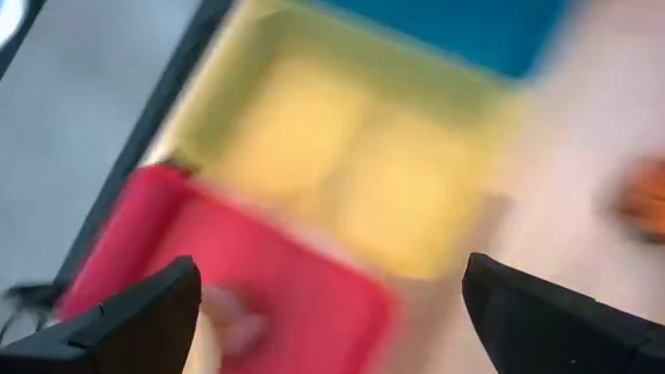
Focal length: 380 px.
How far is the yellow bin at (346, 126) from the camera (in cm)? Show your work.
Real span ~ 22.2 cm
Edge pixels: (204, 63), (480, 191)
Span in pixels = sqrt((480 - 204)**2 + (191 - 63)**2) = 304 px
Depth = focal length * real span / span in pixels = 380 * 22.2 / 304 = 27.8 cm
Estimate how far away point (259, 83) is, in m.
0.31
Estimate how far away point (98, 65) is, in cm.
141.8
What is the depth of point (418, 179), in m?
0.29
